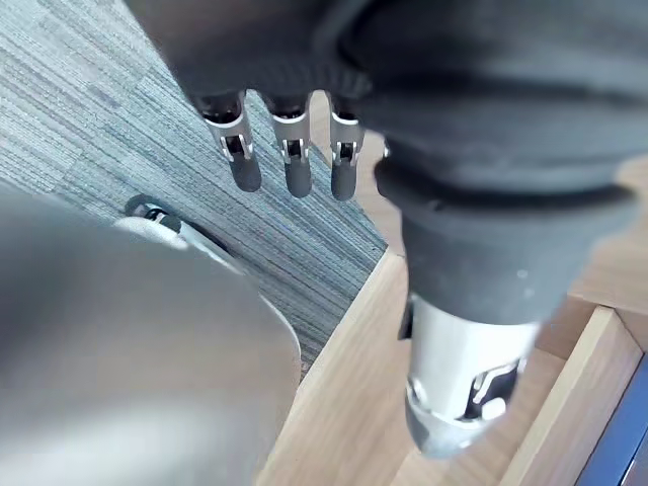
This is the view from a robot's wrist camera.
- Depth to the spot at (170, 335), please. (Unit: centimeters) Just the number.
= 9.7
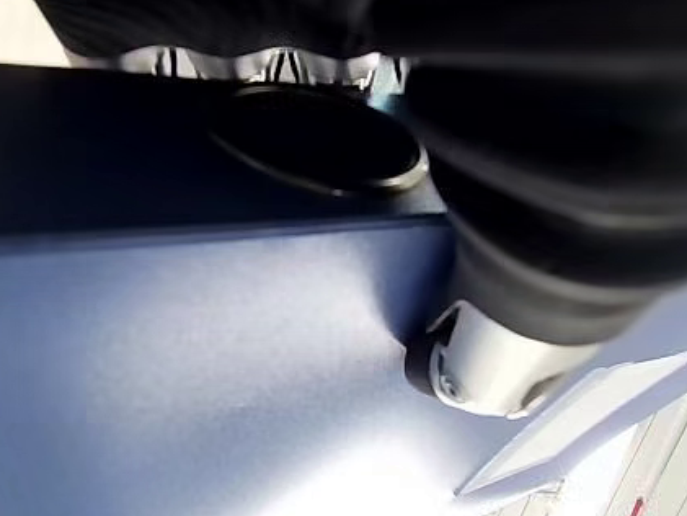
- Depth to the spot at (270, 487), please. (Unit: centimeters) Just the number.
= 11.1
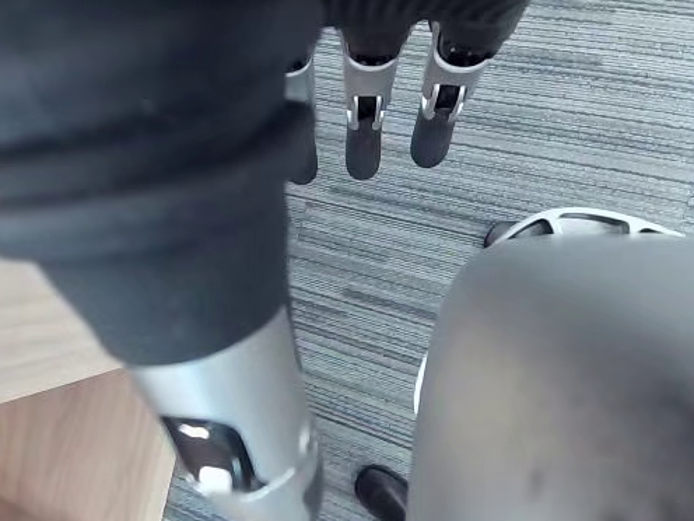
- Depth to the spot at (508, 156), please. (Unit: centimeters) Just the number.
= 59.0
